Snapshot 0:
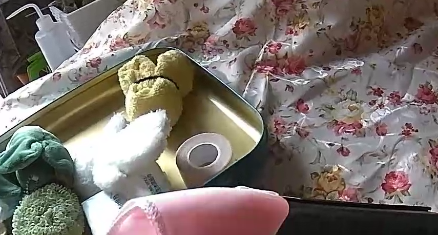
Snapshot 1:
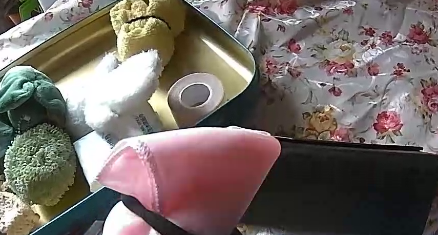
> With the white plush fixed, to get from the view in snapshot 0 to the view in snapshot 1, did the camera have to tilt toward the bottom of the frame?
yes
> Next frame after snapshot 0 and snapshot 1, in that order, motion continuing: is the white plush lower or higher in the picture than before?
higher
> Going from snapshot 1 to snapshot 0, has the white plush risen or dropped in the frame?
dropped
